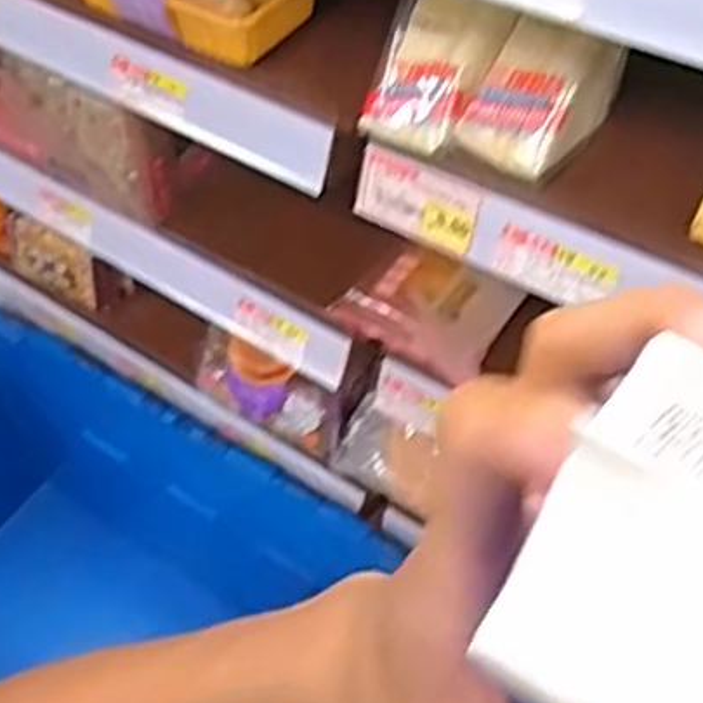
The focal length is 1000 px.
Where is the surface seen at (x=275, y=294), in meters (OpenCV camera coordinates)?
(-0.056, -0.044, 0.735)

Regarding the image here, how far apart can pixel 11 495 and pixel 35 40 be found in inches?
26.97

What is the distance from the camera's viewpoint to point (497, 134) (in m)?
0.50

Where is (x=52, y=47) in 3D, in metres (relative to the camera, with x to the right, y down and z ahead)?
(-0.201, -0.204, 0.650)

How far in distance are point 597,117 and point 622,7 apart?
0.515 ft

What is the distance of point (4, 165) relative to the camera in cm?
84.8

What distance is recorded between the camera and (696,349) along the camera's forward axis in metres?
0.19

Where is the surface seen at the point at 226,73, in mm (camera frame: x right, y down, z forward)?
(-79, -174, 608)

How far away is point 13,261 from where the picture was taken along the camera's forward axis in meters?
1.09

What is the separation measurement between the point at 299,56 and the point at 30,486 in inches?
30.53

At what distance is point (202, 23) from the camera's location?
0.57m

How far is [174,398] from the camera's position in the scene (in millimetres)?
968

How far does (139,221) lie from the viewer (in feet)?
2.63

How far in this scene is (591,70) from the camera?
48.9 centimetres

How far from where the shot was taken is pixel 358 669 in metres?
0.26
